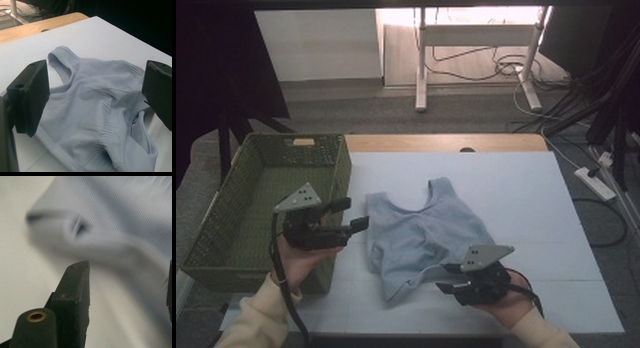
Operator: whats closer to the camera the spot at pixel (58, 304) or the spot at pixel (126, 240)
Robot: The spot at pixel (58, 304)
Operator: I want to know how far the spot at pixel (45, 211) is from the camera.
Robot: 18.8 cm
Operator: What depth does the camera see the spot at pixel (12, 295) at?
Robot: 18.9 cm
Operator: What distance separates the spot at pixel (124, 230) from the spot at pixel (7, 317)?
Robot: 11.5 cm
